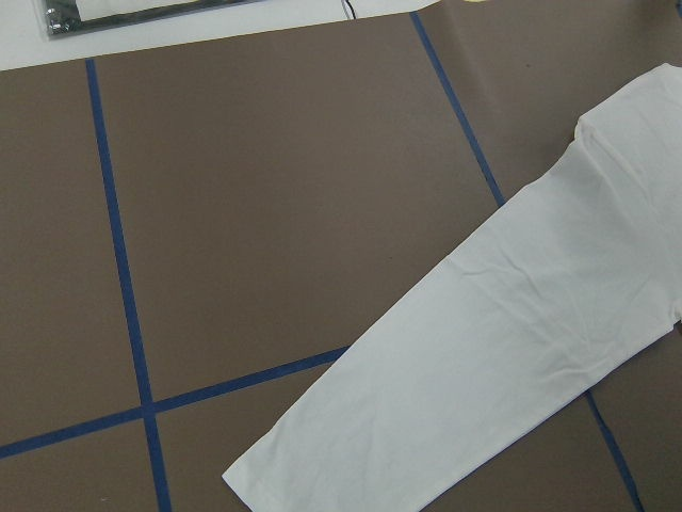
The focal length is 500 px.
What is the distance between the camera and pixel (x=9, y=42), in cm?
Answer:
68
From the camera, how far is pixel (x=618, y=310), in cm?
Answer:
52
Give the depth of pixel (x=228, y=166) relative to the camera. I need it in cm.
Answer:
53
Pixel (x=211, y=422) — depth, in cm?
Answer:
44
I want to know how far pixel (x=396, y=218) is from pixel (x=211, y=422). I need it in cm.
Answer:
27
Let me know the depth of pixel (x=396, y=218). I need it in cm.
Answer:
53
From this vantage point, how far off is pixel (x=257, y=59), in cm?
Answer:
59
